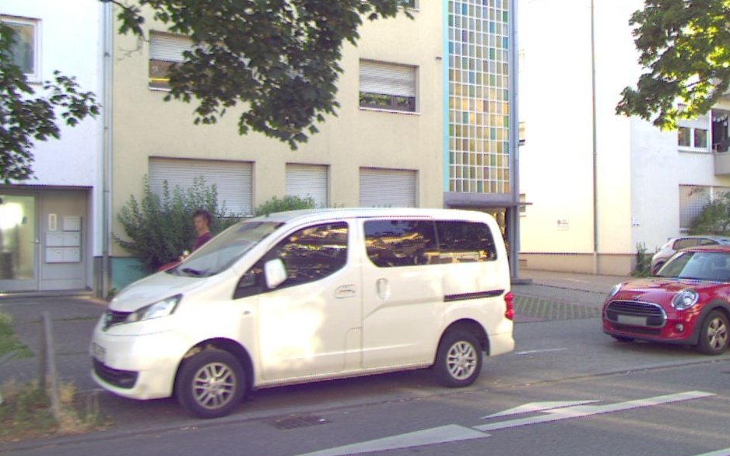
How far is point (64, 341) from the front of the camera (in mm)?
10535

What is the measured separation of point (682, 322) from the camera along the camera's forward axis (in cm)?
1024

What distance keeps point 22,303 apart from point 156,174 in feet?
14.3

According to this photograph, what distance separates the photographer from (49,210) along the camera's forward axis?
17.4 metres

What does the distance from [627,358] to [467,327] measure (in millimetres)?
2615

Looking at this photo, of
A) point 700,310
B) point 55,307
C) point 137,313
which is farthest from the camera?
point 55,307

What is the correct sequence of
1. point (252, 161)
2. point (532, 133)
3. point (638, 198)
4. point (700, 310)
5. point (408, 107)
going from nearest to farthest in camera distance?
point (700, 310)
point (252, 161)
point (408, 107)
point (638, 198)
point (532, 133)

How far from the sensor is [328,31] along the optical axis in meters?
8.99

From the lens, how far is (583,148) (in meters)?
27.8

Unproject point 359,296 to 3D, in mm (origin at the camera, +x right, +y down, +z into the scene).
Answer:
(-50, 637, 7480)

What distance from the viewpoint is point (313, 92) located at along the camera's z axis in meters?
8.27

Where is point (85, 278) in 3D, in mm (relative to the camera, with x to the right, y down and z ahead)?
(-6403, 1118, 17609)

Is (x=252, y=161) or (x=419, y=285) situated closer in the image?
(x=419, y=285)

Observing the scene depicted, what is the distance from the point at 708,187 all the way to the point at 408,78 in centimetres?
1410

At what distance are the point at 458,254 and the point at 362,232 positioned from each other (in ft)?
3.70

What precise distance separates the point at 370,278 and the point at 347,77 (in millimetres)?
13027

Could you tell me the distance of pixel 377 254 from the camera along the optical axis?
7.67 m

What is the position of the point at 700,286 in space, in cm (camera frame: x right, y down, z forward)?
(457, 77, 1039)

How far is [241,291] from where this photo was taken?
22.7ft

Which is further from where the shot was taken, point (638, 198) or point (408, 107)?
point (638, 198)

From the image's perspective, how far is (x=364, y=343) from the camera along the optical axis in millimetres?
7520

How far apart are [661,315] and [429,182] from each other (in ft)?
37.1
